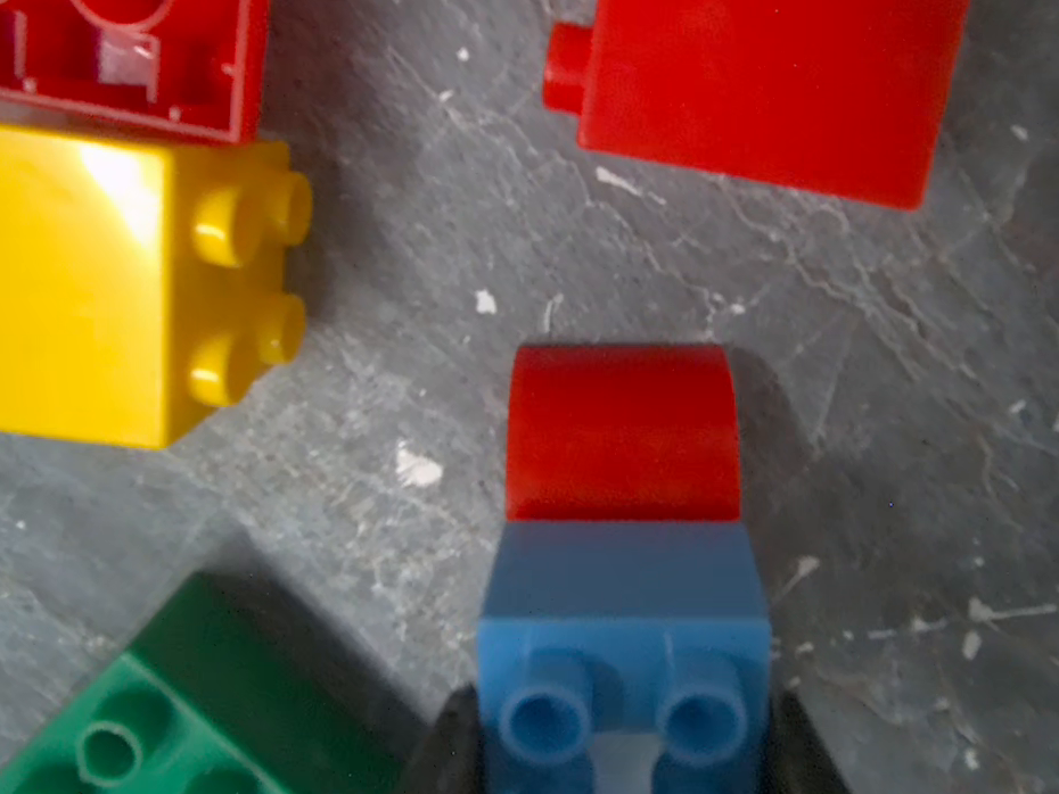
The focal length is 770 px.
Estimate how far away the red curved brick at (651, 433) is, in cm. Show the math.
Real size ≈ 3.1 cm
Opposite edges: (508, 433), (738, 433)
Size in pixels = 738 − 508 = 230 px
Distance = focal length × real size ÷ size in pixels = 770 × 3.1 ÷ 230 = 10.4 cm
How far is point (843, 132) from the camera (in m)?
0.082
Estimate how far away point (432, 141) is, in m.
0.110
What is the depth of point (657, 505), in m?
0.101
